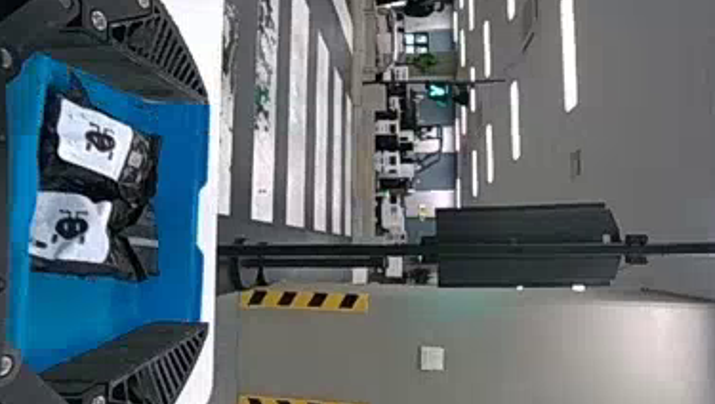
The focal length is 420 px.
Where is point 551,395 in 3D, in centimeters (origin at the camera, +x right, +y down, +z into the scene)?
(105.1, 104.9, 220.9)

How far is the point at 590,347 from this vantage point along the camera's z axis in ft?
7.222

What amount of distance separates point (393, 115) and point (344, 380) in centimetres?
609.9

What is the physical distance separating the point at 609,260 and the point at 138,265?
172.9cm

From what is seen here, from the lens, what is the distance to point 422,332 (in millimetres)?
2349

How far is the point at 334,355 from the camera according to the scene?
2408 millimetres

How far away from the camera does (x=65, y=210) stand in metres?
0.344

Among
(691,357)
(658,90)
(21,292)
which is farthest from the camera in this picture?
(658,90)

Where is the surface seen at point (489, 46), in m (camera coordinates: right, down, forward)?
(2.327, -2.754, 7.371)

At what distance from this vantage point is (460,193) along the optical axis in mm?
8002

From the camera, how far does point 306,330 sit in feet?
8.035

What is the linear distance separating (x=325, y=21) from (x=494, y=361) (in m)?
4.119

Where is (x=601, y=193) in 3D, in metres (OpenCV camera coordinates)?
(2.175, -0.076, 3.686)

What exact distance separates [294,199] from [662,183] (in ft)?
9.076

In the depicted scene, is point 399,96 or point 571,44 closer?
point 571,44

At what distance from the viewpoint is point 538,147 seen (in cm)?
550.0

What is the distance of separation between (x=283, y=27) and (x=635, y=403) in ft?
11.031

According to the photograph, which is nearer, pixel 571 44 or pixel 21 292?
pixel 21 292

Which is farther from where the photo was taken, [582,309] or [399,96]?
[399,96]

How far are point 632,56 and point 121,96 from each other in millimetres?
3764

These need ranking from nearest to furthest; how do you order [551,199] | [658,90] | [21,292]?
1. [21,292]
2. [658,90]
3. [551,199]

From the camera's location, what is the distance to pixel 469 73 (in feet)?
24.673

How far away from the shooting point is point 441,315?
7.683 ft
